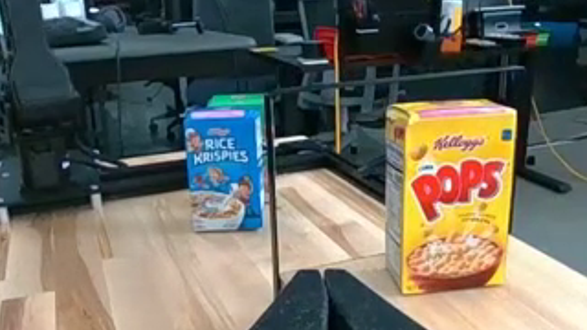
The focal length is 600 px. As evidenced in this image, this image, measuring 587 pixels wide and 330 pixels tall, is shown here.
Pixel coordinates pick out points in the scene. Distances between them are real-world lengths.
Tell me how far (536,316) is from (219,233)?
0.347 m

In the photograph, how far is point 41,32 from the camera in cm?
68.1

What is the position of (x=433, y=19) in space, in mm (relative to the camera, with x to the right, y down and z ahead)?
(647, -672, 2824)

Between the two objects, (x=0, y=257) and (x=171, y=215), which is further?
(x=171, y=215)

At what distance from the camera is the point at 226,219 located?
628mm

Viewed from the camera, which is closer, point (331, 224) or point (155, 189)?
point (331, 224)

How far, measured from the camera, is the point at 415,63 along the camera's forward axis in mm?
2873

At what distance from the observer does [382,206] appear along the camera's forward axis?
27.24 inches

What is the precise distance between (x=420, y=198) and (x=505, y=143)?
6.3 cm

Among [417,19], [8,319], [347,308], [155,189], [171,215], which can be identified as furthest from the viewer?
[417,19]

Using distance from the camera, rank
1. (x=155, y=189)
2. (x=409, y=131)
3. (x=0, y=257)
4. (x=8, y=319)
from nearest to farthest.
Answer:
(x=409, y=131) < (x=8, y=319) < (x=0, y=257) < (x=155, y=189)

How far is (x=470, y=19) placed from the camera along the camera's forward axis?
3220 millimetres

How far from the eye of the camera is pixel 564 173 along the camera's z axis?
3.588 m

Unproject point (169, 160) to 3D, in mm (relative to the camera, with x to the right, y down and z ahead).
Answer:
(-186, -6, 889)

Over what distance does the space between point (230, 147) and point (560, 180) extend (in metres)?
3.201

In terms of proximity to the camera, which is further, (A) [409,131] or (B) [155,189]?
(B) [155,189]

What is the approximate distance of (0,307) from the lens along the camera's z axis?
1.611 feet

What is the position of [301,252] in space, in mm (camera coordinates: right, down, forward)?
(7, 85, 577)

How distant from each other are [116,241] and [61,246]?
58 millimetres

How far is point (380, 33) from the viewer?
2750mm

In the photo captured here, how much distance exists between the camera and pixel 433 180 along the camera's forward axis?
0.384 metres

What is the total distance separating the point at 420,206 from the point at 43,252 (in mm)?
403

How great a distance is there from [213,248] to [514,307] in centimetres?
30.7
